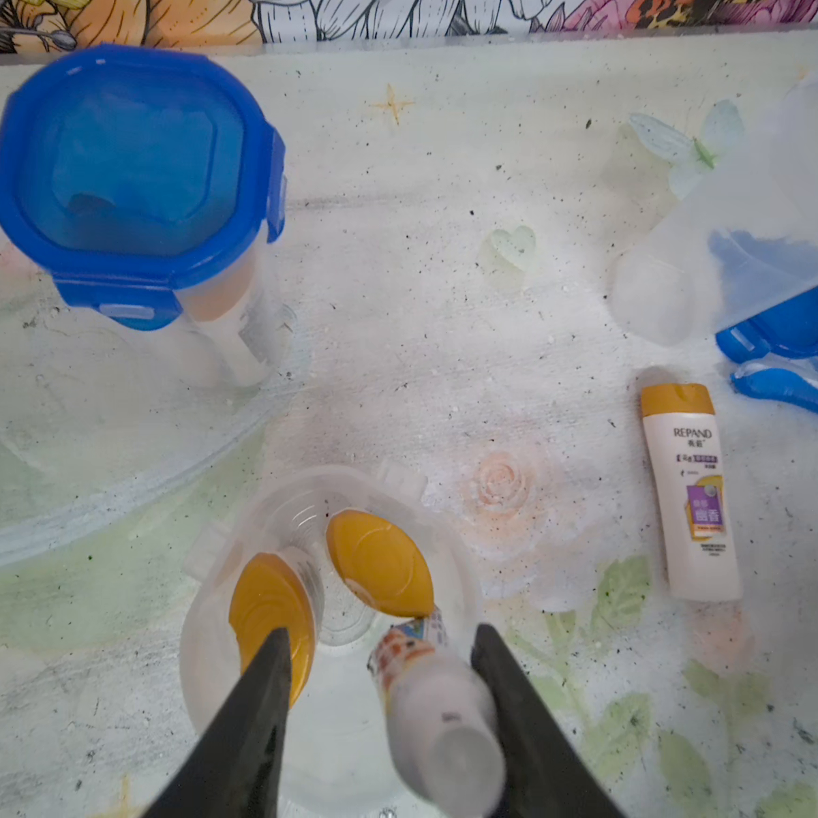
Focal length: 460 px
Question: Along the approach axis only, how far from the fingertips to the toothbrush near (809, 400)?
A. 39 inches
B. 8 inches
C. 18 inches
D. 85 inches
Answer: B. 8 inches

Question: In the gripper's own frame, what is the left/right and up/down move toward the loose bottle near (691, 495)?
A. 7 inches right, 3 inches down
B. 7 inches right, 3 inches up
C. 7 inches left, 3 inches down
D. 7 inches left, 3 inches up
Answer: A. 7 inches right, 3 inches down

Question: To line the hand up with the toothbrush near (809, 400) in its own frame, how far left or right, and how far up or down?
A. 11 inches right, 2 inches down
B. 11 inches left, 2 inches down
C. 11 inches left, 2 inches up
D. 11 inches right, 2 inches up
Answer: A. 11 inches right, 2 inches down

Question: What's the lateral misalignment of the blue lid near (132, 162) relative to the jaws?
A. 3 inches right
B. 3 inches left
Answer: B. 3 inches left

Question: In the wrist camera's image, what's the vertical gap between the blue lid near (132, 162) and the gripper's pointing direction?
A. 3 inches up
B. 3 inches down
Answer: A. 3 inches up

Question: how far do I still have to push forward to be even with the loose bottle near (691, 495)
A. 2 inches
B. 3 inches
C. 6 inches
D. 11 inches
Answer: C. 6 inches

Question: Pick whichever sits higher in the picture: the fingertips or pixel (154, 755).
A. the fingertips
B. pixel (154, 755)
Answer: A. the fingertips

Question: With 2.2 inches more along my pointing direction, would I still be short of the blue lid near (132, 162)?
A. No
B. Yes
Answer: B. Yes

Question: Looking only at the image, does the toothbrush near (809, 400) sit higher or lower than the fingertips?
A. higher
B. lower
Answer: A. higher

